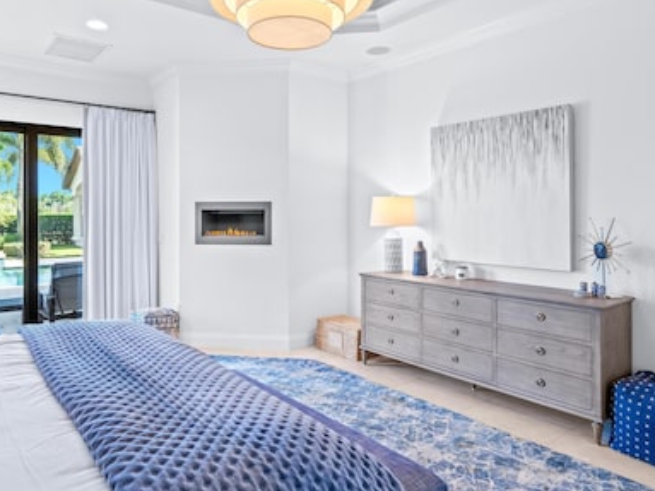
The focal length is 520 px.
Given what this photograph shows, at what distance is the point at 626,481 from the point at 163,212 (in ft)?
14.1

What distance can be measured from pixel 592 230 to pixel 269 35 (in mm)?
2515

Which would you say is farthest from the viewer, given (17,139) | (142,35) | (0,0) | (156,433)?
(17,139)

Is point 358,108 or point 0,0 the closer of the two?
point 0,0

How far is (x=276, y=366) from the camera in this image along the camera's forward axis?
4357 mm

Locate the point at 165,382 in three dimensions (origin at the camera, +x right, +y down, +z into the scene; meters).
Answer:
(-0.55, 0.46, 1.75)

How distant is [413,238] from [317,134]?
1.36 m

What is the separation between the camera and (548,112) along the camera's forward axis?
11.8 ft

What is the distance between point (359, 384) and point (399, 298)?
723 millimetres

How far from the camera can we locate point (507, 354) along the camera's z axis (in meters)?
3.47

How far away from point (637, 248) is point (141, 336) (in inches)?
114

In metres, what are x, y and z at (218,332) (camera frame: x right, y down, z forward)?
(-1.05, 0.82, 4.93)

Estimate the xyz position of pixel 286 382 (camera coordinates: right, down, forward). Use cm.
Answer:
(-32, 102, 398)

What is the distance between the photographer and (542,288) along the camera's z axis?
3.68 m

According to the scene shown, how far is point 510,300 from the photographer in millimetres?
3424

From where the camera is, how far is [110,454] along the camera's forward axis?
4.09 ft

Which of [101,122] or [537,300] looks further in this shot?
[101,122]

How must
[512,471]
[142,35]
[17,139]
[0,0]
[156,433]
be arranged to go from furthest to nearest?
[17,139], [142,35], [0,0], [512,471], [156,433]

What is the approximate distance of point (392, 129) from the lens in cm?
477

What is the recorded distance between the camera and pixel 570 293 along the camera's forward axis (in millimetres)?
3419

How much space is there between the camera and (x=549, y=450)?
2944 mm

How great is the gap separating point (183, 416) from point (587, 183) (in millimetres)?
3038

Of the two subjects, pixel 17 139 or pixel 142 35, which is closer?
pixel 142 35
